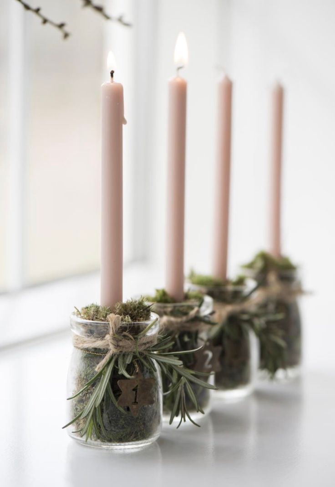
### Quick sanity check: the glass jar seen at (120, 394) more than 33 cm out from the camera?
Yep.

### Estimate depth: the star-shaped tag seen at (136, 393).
The camera is 66.2 cm from the star-shaped tag seen at (136, 393).

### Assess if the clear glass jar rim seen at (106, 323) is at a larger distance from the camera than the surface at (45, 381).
Nope.

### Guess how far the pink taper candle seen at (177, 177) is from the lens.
The depth is 74.1 cm.

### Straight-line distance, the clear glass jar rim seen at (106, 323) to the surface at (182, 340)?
approx 8.9 cm

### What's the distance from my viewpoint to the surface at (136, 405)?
I'd say 66.0 cm.

